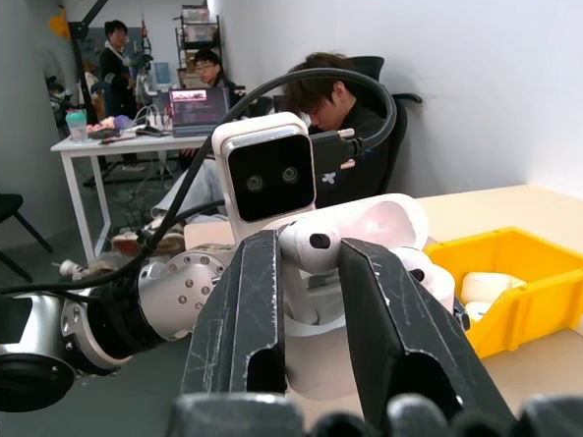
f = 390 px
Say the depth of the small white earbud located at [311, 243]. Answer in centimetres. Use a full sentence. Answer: Seen from the camera, the small white earbud located at [311, 243] lies at a depth of 9.8 cm.
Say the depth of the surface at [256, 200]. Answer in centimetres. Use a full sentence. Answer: Seen from the camera, the surface at [256, 200] lies at a depth of 18.4 cm.
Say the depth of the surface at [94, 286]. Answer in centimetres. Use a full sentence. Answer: Seen from the camera, the surface at [94, 286] lies at a depth of 26.8 cm.
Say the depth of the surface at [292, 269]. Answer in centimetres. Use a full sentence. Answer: Seen from the camera, the surface at [292, 269] lies at a depth of 10.6 cm.
